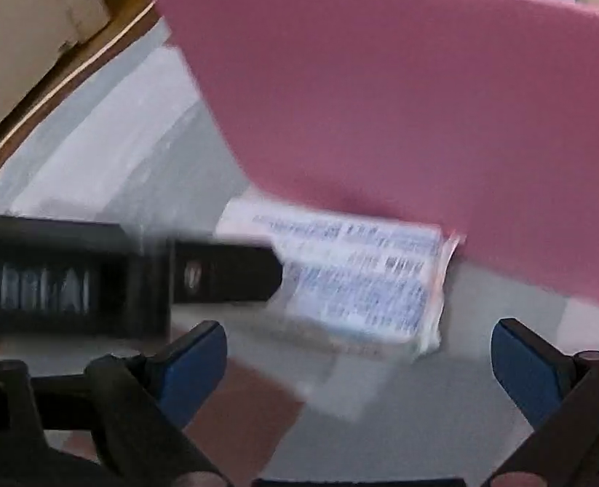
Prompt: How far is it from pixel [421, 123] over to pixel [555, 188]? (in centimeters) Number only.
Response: 3.8

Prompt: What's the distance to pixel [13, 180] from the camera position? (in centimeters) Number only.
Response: 27.6

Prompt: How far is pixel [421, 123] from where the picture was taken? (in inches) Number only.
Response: 5.2

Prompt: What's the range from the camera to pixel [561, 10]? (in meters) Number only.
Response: 0.083

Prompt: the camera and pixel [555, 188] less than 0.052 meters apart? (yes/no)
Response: no

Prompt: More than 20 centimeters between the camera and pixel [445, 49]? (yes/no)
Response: no

